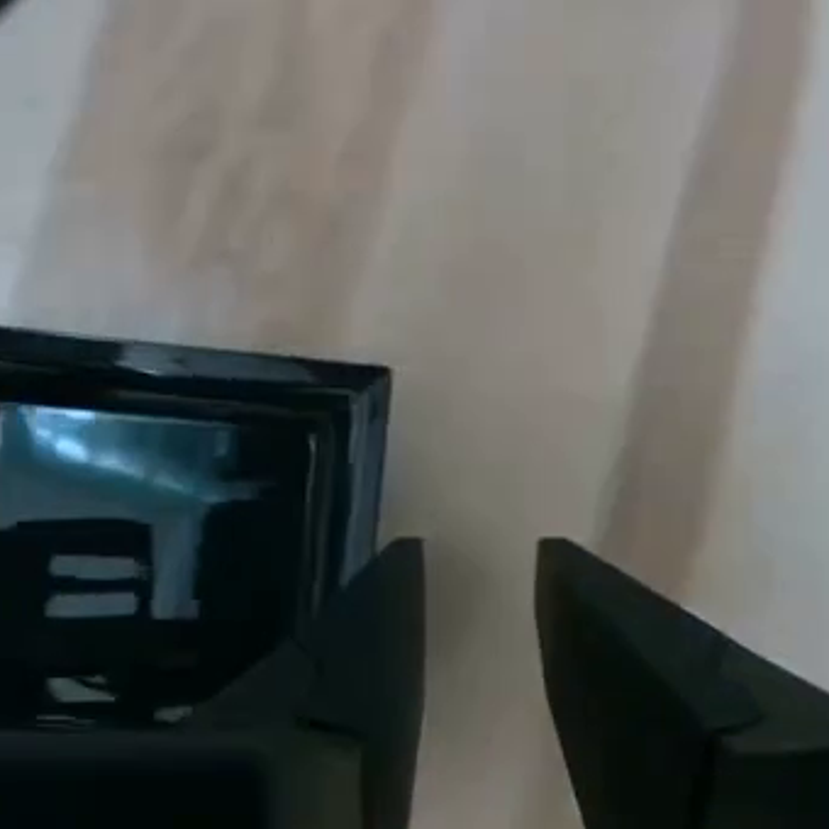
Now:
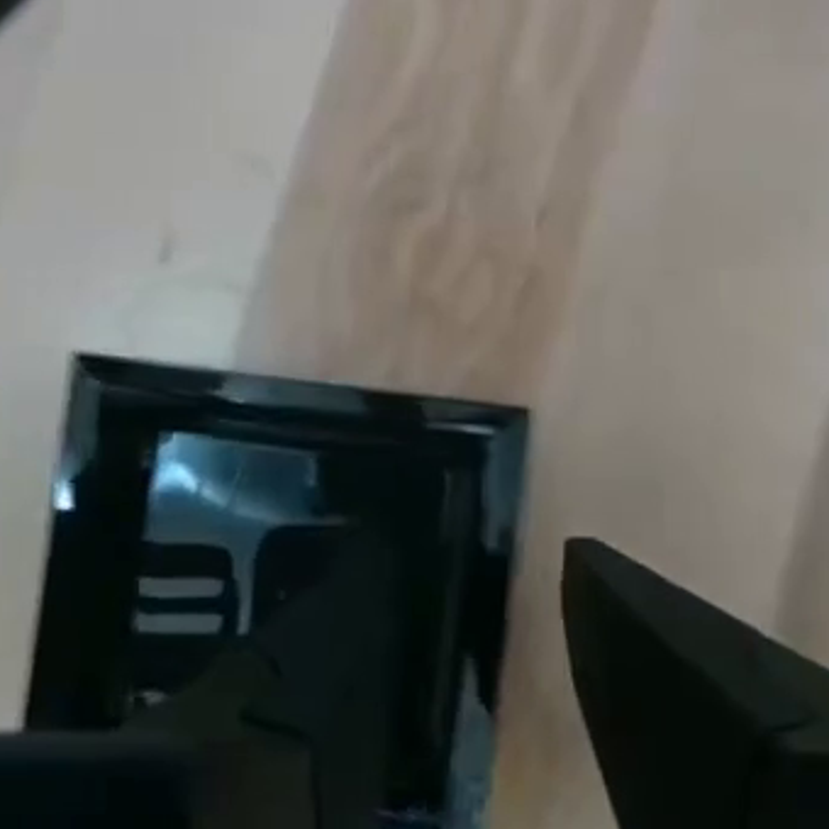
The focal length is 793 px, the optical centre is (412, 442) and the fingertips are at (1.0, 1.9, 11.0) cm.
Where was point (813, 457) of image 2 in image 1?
[624, 410]
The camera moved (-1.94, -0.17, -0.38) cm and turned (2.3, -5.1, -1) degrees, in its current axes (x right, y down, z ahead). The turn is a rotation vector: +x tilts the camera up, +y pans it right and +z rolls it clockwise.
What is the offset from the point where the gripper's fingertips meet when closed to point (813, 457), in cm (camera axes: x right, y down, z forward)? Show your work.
Same point in image 1: (624, 410)
Lens distortion: small
With the camera's turn undone = (624, 410) rotated by (-2.3, 5.1, 1) degrees = (702, 446)
Shift in x = 702 - 813 = -111 px
Pixels from centre = 702 - 412 = 290 px
Depth = (focal length · move right - pixels from centre · move ahead) / shift = (793 · (-1.94) - 290 · (-0.38)) / (-111) = (-1538.42 - (-110.2)) / (-111) = -1428.22 / (-111) = 12.9 cm
Right of the camera = (x - centre x) · depth / focal length = (813 - 412) · 12.9 / 793 = 6.5 cm
Down from the camera = (y - centre y) · depth / focal length = (457 - 442) · 12.9 / 793 = 0.2 cm
Offset = (right, down, depth) - fingertips = (6.5, 0.2, 12.9) - (1.0, 1.9, 11.0) = (5.5, -1.7, 1.9) cm
Between the fingers? no
